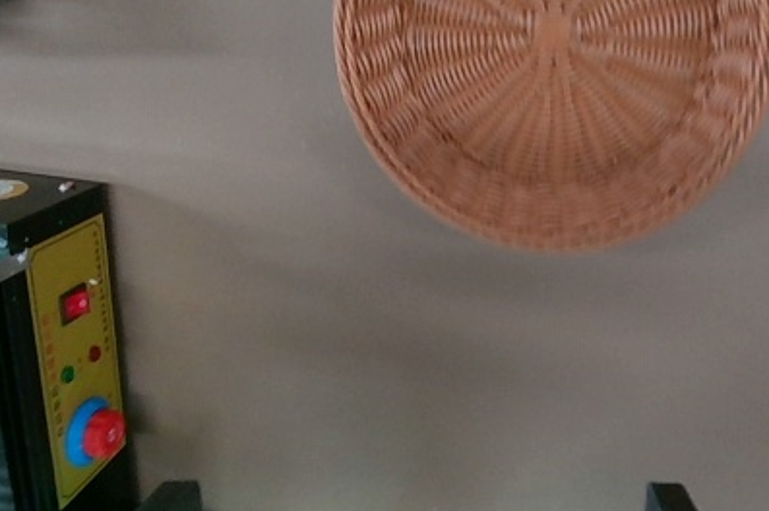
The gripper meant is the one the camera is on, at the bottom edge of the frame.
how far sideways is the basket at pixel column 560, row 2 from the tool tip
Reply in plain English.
The sideways correction needed to align the end effector with the basket at pixel column 560, row 2 is 6.7 cm to the right.
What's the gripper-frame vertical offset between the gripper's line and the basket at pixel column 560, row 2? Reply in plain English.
Viewed through the wrist-mounted camera, the basket at pixel column 560, row 2 is displaced vertically from the gripper's boresight by 16.6 cm up.
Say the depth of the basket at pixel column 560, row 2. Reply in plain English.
Seen from the camera, the basket at pixel column 560, row 2 lies at a depth of 52.6 cm.
